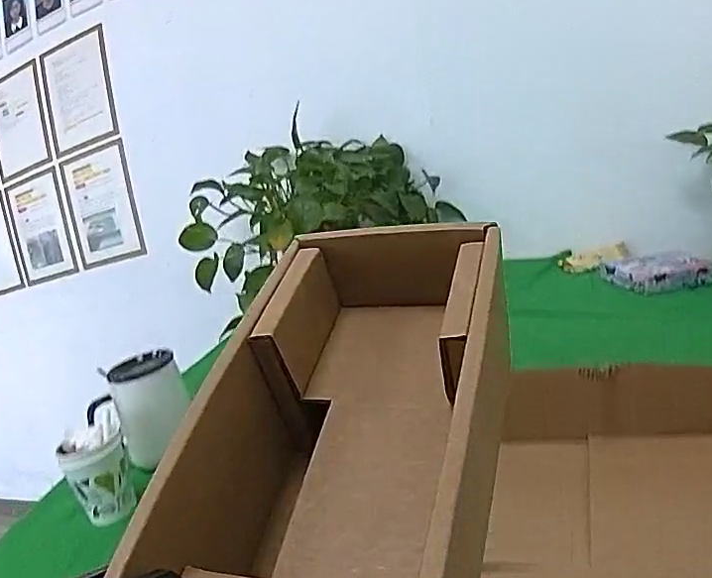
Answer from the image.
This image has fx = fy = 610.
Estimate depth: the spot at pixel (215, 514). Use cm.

15.6 centimetres

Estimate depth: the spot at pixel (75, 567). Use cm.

46.0 centimetres

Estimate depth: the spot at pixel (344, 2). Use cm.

121.8 centimetres

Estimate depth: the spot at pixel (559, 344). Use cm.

74.3 centimetres

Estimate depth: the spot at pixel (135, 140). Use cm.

144.2 centimetres

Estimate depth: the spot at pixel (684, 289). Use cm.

90.6 centimetres

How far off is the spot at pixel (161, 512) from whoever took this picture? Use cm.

13.9 centimetres

